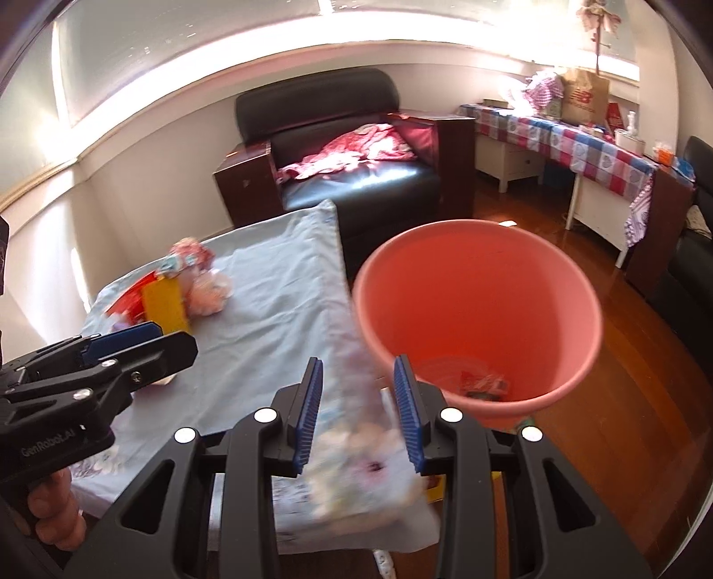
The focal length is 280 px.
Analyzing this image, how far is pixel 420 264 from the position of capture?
0.984ft

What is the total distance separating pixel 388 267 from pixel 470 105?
175.7 centimetres

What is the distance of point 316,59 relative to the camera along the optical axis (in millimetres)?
992

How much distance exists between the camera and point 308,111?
1.065 meters

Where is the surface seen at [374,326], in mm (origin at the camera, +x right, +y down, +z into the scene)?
(15, 28, 238)

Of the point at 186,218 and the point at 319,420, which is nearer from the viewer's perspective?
the point at 319,420

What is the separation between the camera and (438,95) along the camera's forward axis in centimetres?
132.8

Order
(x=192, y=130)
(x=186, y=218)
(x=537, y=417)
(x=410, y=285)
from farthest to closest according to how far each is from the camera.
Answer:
(x=186, y=218), (x=192, y=130), (x=537, y=417), (x=410, y=285)

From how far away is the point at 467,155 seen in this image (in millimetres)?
858

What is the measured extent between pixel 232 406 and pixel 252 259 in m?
0.235

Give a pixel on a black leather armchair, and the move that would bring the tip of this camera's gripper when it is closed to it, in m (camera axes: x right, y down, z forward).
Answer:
(356,179), offset (-0.004, -0.439, 0.777)

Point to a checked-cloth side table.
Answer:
(580, 142)

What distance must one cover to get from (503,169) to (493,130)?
249 mm

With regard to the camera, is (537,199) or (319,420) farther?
(537,199)

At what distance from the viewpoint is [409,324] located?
1.083 ft

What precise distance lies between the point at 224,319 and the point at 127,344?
17.5 centimetres

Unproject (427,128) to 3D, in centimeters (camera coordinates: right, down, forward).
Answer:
(24.8, -58.6, 82.4)

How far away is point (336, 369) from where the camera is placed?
0.693 ft

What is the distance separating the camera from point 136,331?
5.25 inches
